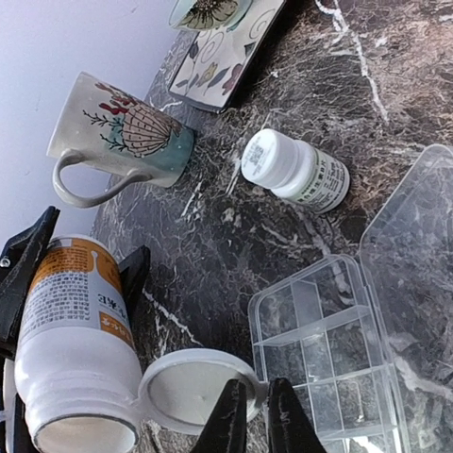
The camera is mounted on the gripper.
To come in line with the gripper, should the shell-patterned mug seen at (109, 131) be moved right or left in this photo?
right
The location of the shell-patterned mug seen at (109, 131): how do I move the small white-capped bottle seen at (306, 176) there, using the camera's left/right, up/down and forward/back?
0.157 meters to the left, 0.065 meters up and 0.125 meters forward
